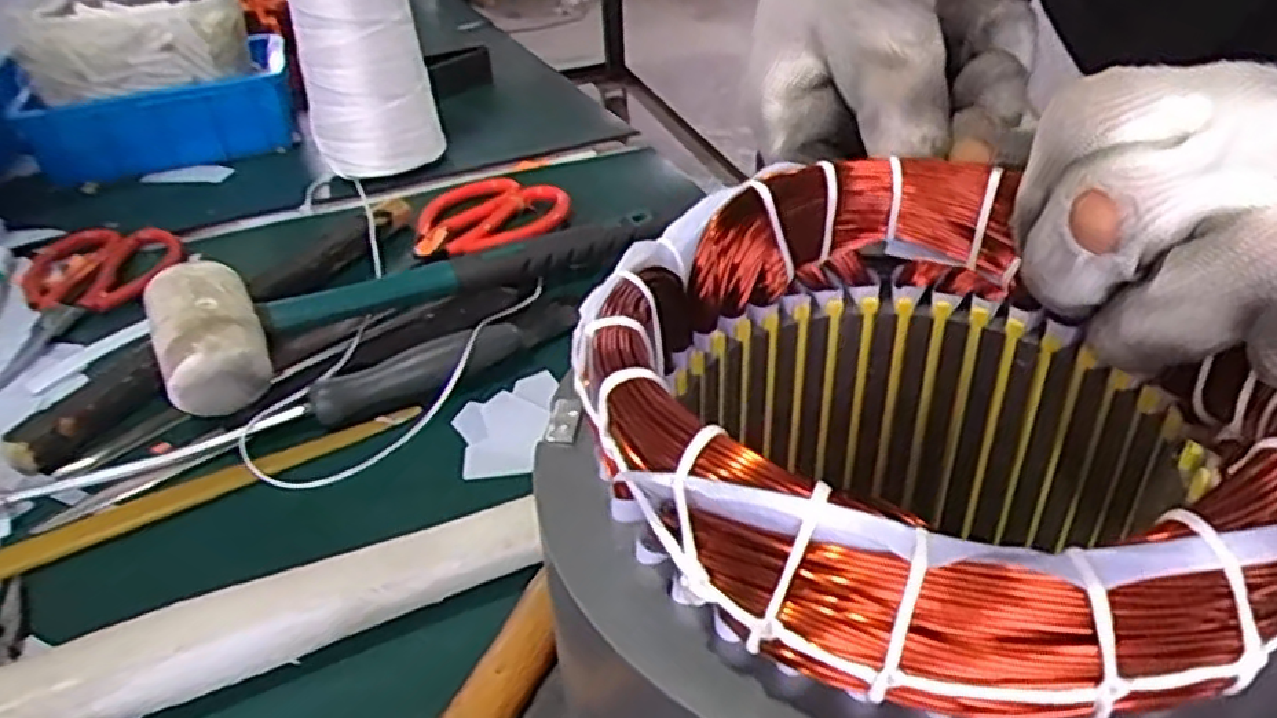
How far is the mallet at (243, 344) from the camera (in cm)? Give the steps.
Edge pixels: (155, 287), (653, 233)
Actual size ≈ 27.1 cm
Apparent size = √((653 − 155)² + (287 − 233)²) = 501 px
Focal length ≈ 870 px
Distance from the camera = focal length × actual size / apparent size = 870 × 27.1 / 501 = 47.1 cm
